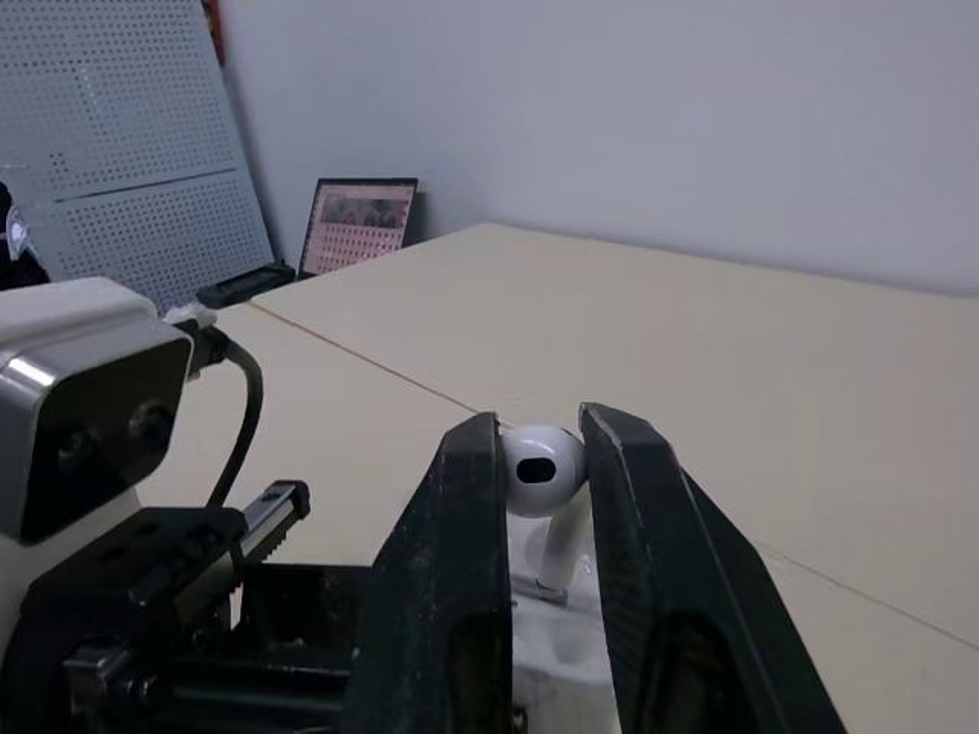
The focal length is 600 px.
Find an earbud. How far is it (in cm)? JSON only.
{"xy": [545, 457], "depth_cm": 9.3}
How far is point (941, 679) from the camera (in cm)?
21.0
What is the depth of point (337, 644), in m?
0.138
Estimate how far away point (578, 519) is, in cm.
10.9
